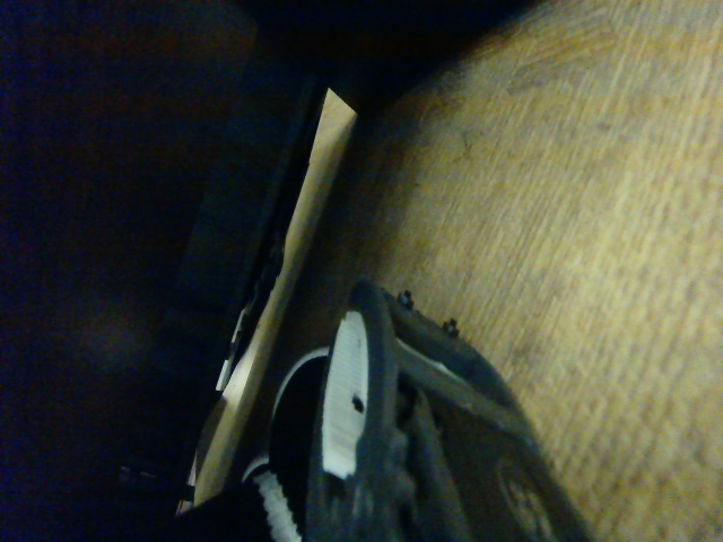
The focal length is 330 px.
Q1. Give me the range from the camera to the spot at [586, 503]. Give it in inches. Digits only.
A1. 1.9

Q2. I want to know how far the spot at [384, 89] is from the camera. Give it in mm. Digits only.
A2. 220

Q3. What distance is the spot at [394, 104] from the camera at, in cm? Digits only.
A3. 20.1

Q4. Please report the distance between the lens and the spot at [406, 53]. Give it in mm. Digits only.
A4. 174

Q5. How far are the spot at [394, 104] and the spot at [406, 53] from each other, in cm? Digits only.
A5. 3.1

